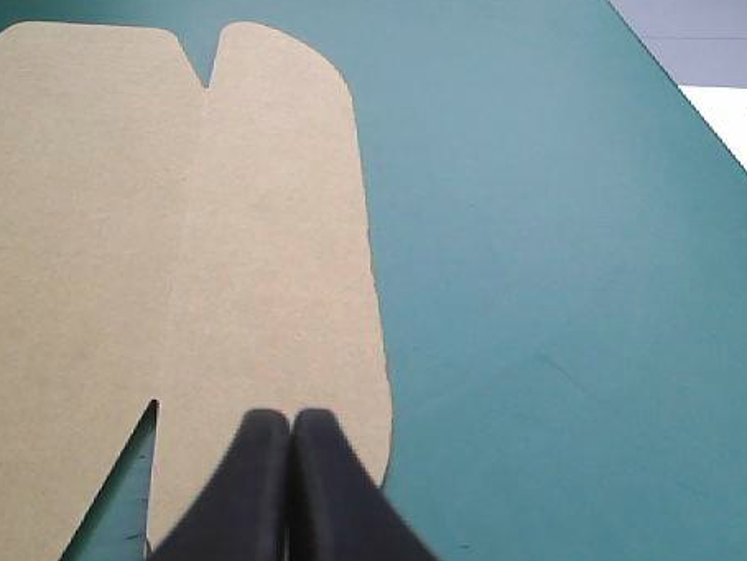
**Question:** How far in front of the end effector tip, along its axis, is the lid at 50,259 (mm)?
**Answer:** 280 millimetres

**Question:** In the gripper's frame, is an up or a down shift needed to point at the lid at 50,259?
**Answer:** down

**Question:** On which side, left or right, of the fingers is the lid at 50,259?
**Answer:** left

